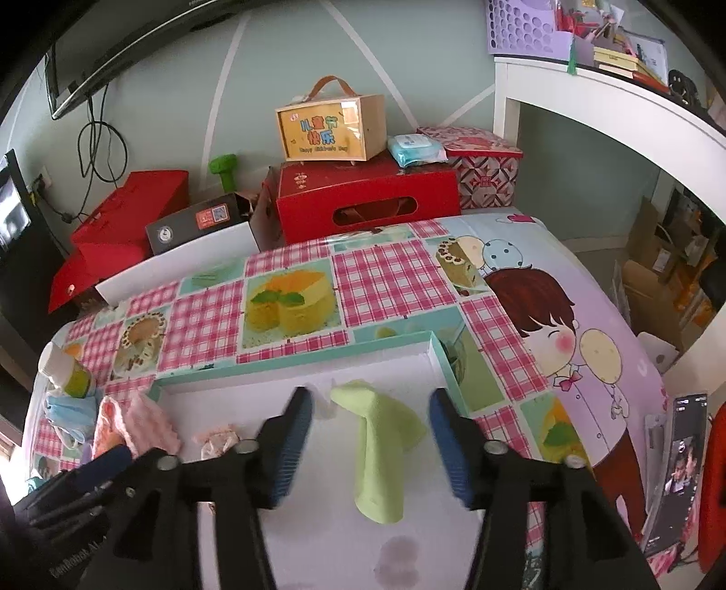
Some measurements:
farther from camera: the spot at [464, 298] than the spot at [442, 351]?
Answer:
Yep
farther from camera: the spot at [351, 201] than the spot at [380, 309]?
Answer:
Yep
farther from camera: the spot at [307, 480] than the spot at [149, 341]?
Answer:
Nope
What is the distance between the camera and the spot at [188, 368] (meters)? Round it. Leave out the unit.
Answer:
0.27
